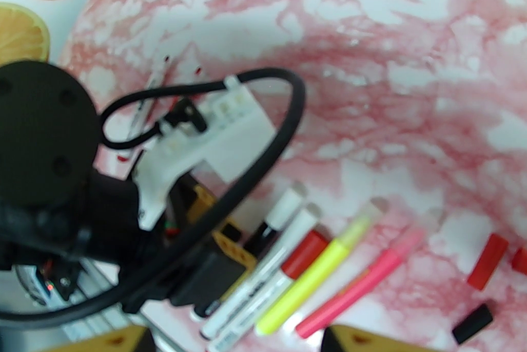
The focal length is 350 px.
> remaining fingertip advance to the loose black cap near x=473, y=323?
46mm
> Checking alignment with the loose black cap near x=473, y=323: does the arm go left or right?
Right
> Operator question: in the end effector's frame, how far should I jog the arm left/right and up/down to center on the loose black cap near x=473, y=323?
Right 153mm, down 78mm
